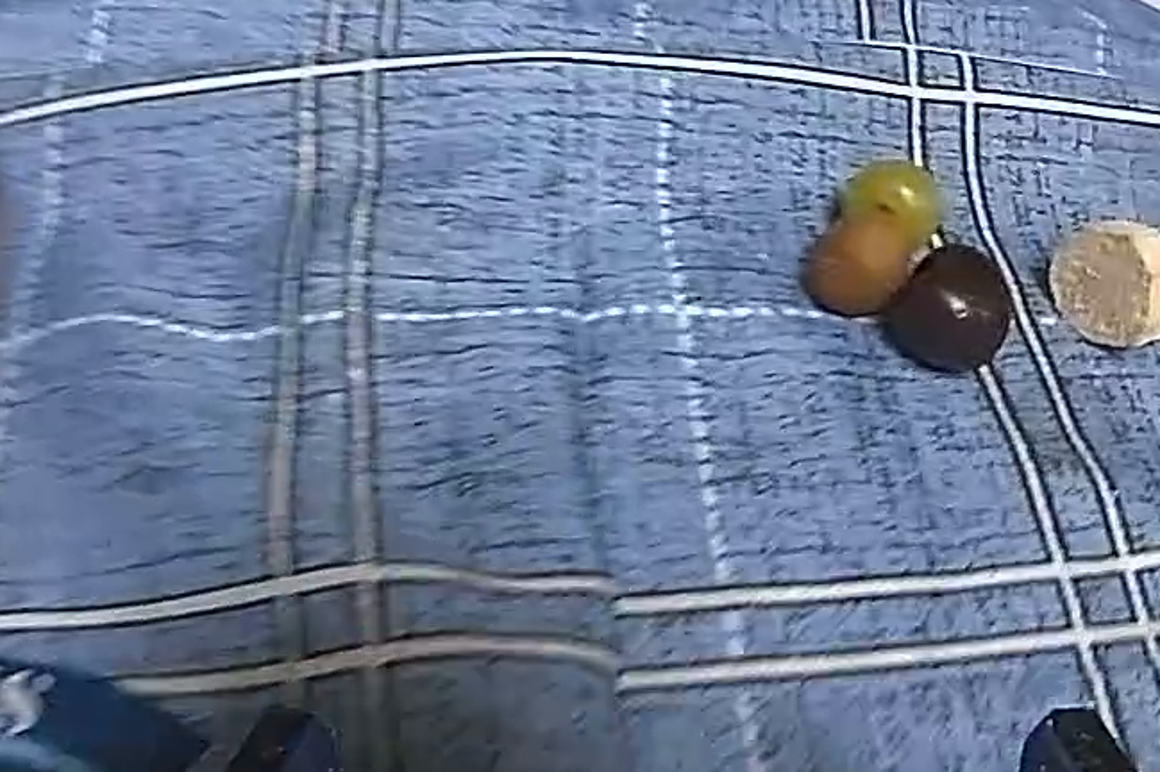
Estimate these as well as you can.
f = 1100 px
Hit the dark round fruit at [949, 317] sideways toward the farthest side edge of the frame. Which way is that, right or left?
(1) right
(2) left
Answer:
(2) left
Would a person facing the camera need to reach to their right to get the dark round fruit at [949, 317]?
(1) yes
(2) no
Answer:
(2) no
